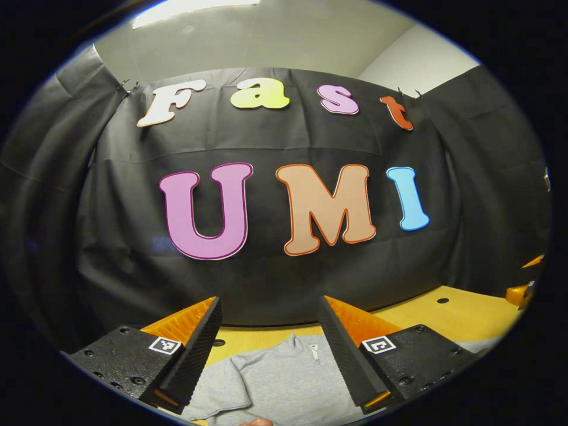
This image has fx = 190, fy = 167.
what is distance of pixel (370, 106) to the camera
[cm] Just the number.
69
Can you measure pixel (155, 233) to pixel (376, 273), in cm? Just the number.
76
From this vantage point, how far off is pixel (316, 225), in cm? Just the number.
58
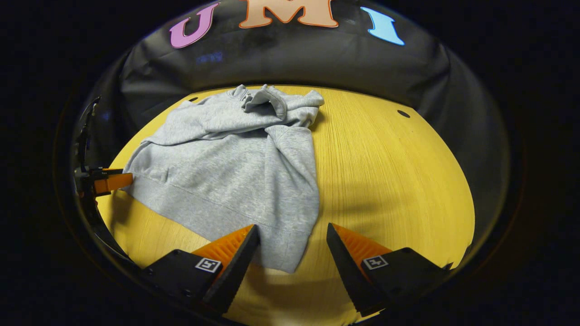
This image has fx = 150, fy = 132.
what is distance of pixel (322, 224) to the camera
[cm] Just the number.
15
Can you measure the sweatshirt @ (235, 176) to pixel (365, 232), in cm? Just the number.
19
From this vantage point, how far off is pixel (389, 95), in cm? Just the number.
45
